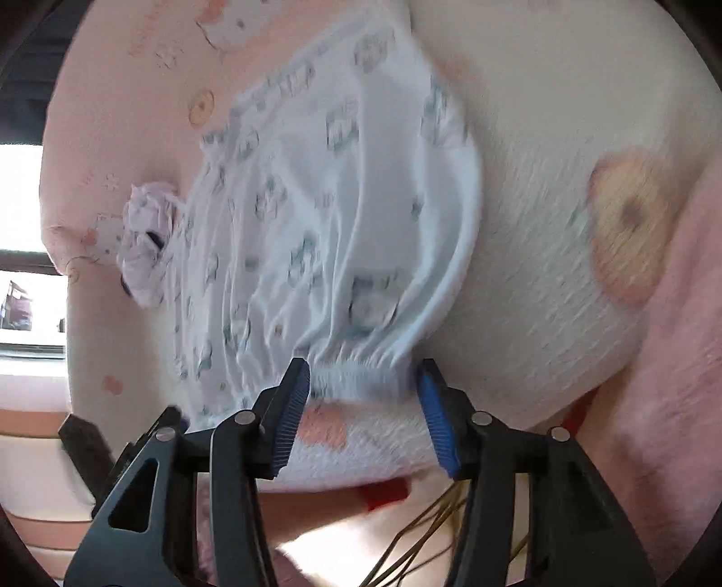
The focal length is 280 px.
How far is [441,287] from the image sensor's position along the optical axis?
0.401ft

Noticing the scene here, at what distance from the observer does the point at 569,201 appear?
103mm

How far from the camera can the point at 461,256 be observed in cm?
11.8

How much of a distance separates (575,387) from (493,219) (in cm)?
10.1

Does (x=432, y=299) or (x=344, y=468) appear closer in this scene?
(x=432, y=299)

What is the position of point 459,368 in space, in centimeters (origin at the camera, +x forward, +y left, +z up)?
(13.6, -5.2, -3.5)

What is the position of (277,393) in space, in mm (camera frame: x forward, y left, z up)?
(97, 31, -34)

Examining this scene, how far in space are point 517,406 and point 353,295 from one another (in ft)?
0.354

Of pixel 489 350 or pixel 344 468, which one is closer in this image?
pixel 489 350

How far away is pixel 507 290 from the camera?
12.4 centimetres

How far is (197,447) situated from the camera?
68 mm

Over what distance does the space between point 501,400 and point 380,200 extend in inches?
4.86

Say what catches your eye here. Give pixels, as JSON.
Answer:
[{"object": "garment", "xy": [343, 181]}]

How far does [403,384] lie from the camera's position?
0.130m

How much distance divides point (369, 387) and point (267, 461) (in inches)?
3.00

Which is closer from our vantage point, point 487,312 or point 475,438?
point 475,438

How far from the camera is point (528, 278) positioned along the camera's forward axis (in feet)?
0.398

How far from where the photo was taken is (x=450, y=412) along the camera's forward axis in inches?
3.26
